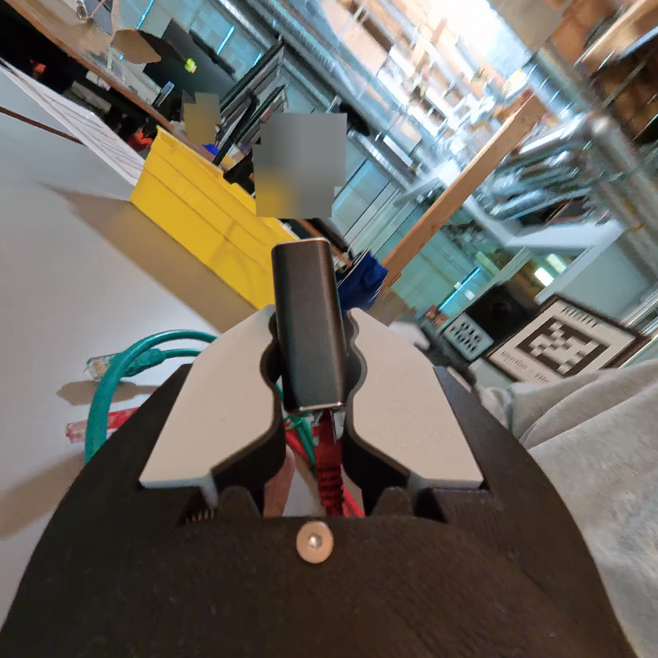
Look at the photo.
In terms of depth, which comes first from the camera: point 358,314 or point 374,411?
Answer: point 374,411
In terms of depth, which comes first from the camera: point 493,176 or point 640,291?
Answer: point 640,291
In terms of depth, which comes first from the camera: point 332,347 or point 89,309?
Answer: point 332,347
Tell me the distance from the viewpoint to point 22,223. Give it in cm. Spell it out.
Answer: twenty-two centimetres
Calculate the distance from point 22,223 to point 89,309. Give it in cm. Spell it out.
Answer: nine centimetres
